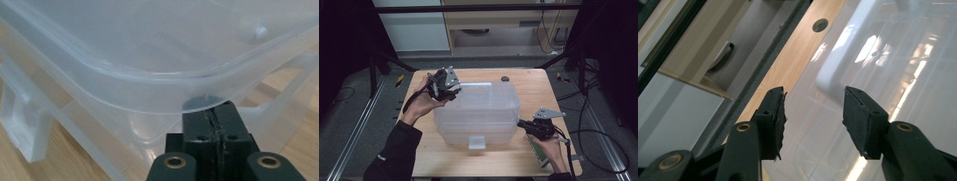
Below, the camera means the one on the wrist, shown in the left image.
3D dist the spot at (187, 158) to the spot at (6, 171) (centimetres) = 26.0
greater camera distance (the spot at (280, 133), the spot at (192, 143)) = spot at (280, 133)
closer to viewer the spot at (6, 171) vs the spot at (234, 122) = spot at (234, 122)
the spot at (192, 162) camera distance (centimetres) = 7.3
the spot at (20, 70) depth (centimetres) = 21.4
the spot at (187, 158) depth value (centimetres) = 7.5
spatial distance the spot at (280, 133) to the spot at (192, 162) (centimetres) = 16.9
